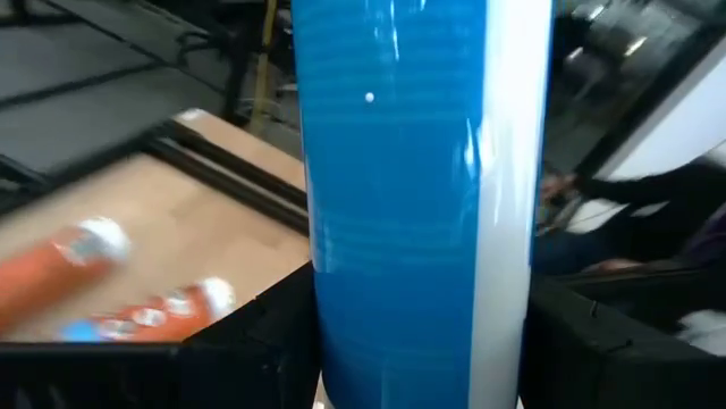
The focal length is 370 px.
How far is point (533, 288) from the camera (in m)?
0.080
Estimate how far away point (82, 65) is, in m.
2.258
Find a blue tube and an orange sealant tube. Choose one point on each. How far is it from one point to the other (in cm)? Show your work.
Blue tube: pixel (422, 175), depth ~ 6.3 cm
Orange sealant tube: pixel (66, 261), depth ~ 32.4 cm
Difference in the image plane ~ 28.3 cm
Depth difference = 32.4 - 6.3 = 26.1 cm
Straight-line distance = sqrt(difference in the image plane**2 + depth difference**2) = sqrt(28.3**2 + 26.1**2) = 38.5 cm
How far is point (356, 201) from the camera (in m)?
0.067
